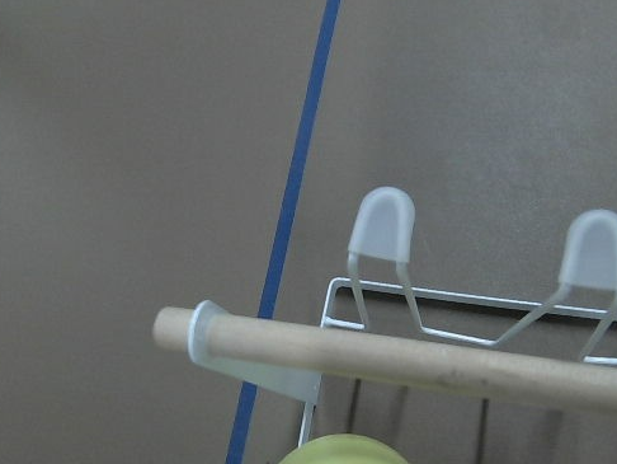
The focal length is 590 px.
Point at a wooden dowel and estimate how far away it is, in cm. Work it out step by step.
Position in the image: (563, 384)
Edges: (478, 396), (484, 350)
Size in pixels = sqrt((484 - 478)^2 + (396 - 350)^2) = 46 px
Real size: about 1.3 cm
Depth = focal length * real size / size in pixels = 590 * 1.3 / 46 = 16.7 cm
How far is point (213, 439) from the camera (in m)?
0.349
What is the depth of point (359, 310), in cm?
35.0
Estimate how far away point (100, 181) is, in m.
0.410
